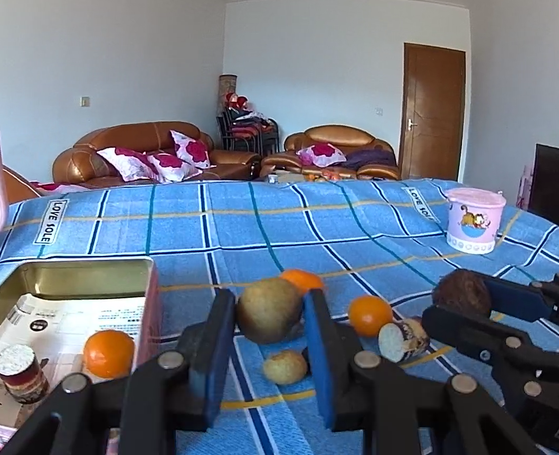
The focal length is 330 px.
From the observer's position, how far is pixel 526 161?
2.433 metres

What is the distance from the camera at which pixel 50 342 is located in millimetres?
209

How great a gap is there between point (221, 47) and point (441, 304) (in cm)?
490.5

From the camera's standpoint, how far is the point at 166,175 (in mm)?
2411

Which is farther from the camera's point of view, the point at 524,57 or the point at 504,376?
the point at 524,57

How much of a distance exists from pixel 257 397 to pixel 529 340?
16.4cm

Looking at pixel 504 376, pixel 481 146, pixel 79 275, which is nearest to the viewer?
pixel 504 376

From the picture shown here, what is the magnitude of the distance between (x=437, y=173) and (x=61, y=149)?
4.352 meters

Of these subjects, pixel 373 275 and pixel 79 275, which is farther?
pixel 373 275

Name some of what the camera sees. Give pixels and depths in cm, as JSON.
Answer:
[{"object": "small yellowish fruit", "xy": [285, 366], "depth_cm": 20.0}, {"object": "pink lidded cup", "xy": [474, 221], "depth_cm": 41.4}, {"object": "green-brown kiwi", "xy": [269, 317], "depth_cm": 11.4}]

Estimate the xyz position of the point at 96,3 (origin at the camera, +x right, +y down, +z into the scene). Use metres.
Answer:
(-1.625, -1.994, 2.027)

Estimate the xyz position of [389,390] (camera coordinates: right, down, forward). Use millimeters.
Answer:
(26, 39, 66)

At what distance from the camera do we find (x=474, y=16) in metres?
3.024

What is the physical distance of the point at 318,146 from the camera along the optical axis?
3585mm

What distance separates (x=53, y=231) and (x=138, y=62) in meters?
3.124

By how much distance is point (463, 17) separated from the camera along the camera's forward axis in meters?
3.197

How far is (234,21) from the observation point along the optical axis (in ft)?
13.300

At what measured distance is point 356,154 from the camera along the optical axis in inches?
139.33
